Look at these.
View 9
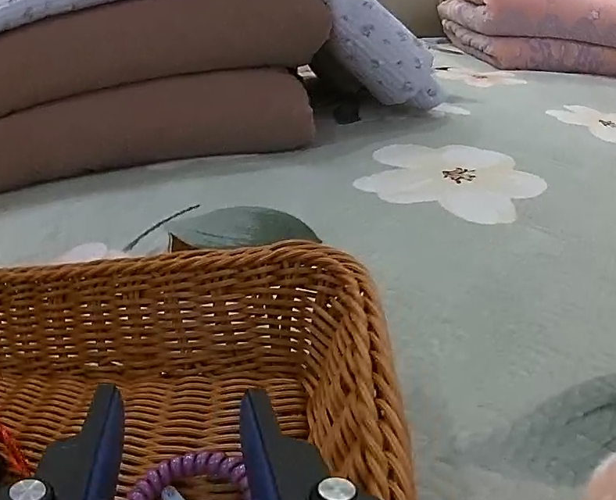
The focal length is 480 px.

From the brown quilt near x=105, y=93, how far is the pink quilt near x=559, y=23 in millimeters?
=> 1018
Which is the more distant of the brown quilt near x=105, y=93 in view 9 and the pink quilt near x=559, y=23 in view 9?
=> pink quilt
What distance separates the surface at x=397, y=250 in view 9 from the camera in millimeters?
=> 347
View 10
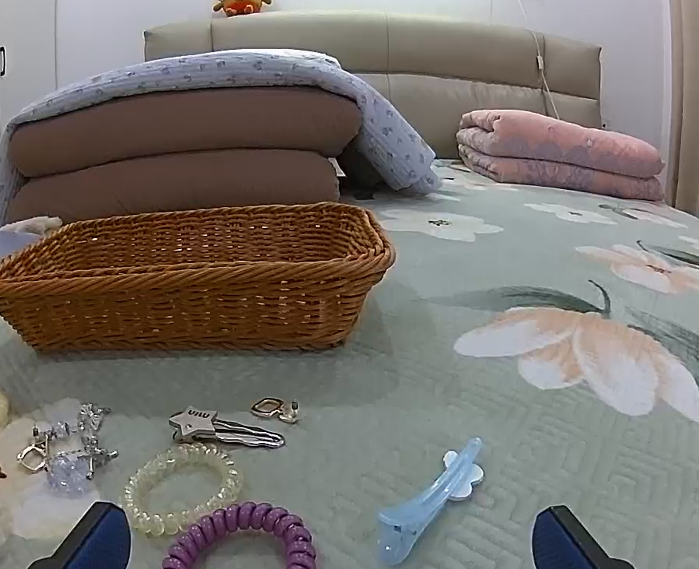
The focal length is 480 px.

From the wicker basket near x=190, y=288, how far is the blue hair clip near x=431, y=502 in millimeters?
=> 172
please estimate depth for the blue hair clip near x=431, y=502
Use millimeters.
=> 162
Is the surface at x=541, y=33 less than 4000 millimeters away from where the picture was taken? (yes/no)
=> yes
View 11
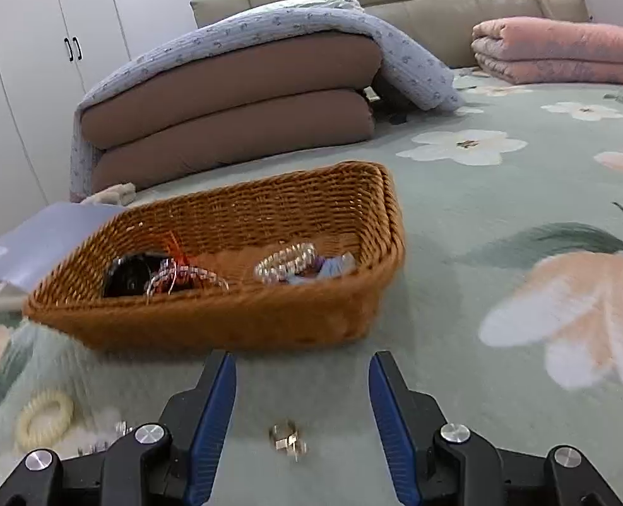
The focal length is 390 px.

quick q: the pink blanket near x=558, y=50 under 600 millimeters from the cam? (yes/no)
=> no
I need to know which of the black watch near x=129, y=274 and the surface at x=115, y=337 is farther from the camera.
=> black watch near x=129, y=274
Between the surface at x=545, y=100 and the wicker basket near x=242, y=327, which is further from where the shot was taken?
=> surface at x=545, y=100
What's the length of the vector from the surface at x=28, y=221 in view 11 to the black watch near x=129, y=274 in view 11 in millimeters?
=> 414
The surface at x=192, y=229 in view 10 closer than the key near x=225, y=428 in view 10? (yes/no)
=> no
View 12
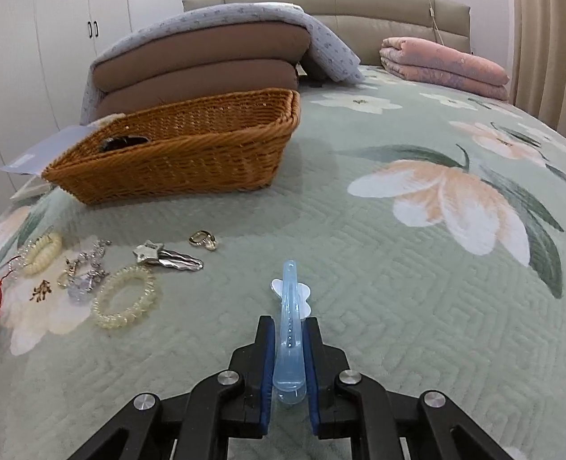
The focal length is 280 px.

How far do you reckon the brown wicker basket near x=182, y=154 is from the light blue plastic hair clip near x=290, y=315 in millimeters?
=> 151
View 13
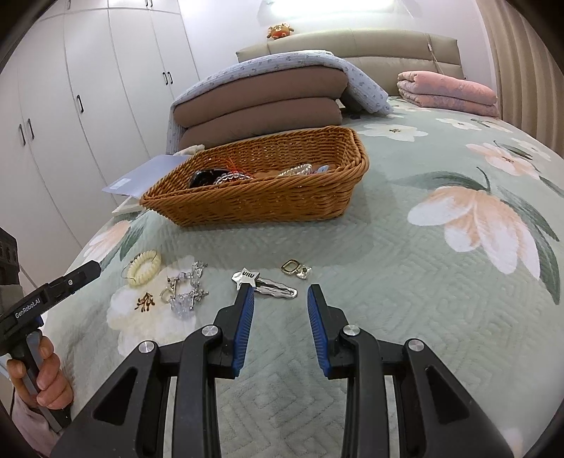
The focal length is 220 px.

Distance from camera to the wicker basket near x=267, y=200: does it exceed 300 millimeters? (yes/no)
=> no
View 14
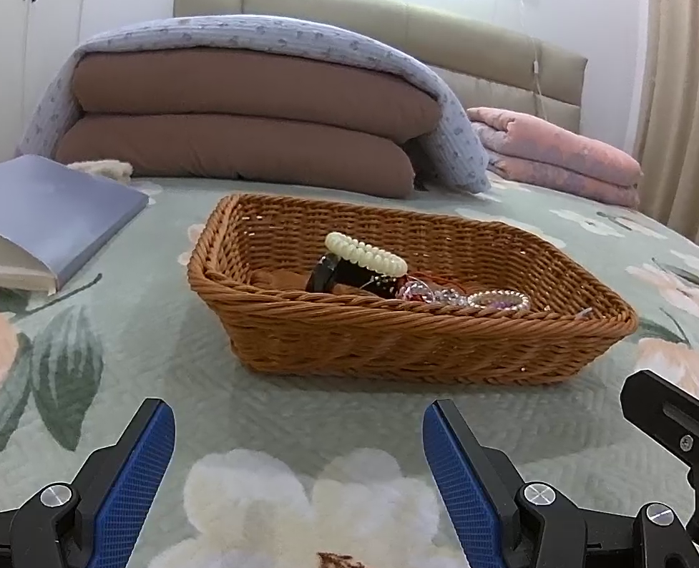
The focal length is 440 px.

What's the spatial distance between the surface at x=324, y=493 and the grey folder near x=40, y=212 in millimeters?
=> 346
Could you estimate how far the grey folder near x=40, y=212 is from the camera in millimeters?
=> 326
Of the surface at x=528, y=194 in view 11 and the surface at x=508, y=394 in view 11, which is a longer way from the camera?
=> surface at x=528, y=194 in view 11
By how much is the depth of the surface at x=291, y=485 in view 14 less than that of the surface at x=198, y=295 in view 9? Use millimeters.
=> 54
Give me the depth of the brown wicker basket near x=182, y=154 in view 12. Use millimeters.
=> 202
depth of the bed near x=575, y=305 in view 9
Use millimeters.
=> 275
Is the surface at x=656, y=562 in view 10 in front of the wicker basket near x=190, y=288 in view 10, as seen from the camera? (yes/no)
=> yes
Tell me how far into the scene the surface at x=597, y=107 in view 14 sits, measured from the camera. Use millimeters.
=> 1961
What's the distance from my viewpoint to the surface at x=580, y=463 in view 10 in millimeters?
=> 191
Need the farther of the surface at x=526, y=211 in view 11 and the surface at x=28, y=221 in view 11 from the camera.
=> surface at x=28, y=221 in view 11
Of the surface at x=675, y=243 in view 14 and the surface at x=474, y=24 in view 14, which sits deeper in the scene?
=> surface at x=474, y=24 in view 14
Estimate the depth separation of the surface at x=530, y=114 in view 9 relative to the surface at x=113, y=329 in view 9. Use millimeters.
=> 430
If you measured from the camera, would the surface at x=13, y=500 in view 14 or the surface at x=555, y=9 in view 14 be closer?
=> surface at x=13, y=500 in view 14
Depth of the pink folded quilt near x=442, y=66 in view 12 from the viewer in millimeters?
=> 927
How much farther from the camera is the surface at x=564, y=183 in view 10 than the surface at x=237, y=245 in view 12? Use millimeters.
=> 1104
